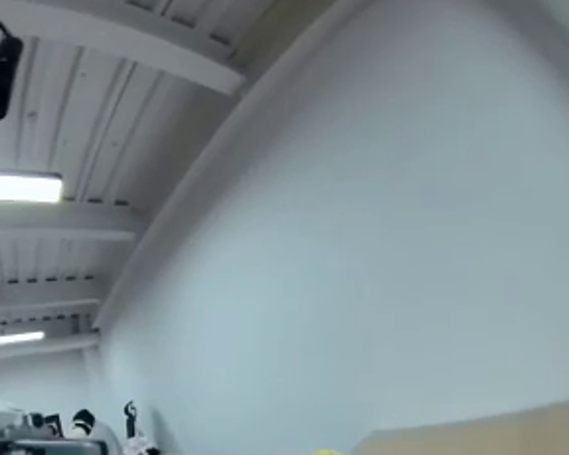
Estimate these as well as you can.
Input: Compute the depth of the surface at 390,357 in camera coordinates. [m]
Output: 1.06 m
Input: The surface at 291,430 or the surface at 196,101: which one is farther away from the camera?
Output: the surface at 196,101
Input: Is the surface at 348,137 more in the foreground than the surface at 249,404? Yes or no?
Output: yes
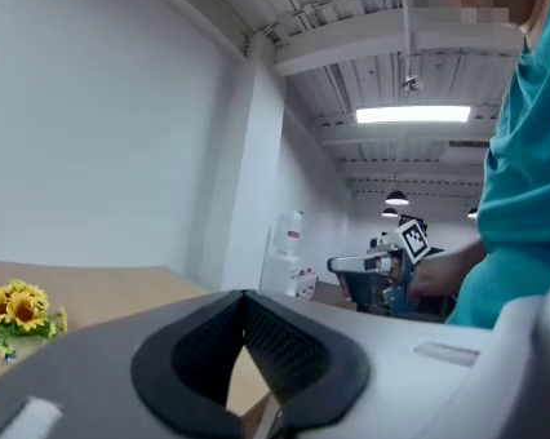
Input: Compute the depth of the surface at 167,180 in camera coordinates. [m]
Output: 1.06 m
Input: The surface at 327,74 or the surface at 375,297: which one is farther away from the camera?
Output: the surface at 327,74
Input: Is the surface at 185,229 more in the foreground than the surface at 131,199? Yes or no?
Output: no
